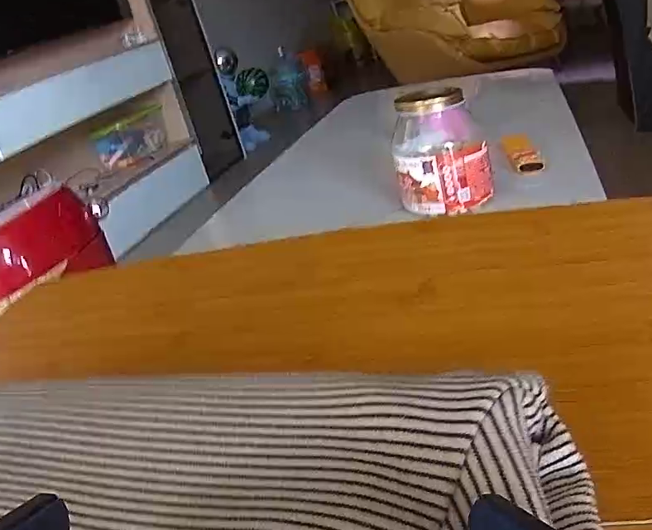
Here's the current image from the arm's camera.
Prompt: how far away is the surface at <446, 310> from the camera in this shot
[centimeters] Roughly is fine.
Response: The surface at <446, 310> is at a depth of 33 cm.

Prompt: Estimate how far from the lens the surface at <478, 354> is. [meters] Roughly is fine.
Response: Along the camera's viewing axis, the surface at <478, 354> is 0.29 m out.

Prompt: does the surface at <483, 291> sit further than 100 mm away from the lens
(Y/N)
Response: Y

